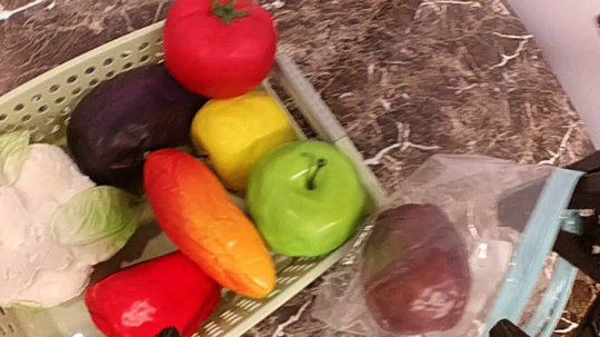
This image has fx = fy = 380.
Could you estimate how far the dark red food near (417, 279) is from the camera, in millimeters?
192
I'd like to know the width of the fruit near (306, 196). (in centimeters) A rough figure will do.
7
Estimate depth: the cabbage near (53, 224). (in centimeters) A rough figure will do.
18
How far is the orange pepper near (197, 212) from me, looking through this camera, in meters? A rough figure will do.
0.21
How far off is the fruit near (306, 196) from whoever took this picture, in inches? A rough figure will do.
9
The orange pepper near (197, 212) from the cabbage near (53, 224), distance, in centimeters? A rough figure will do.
9
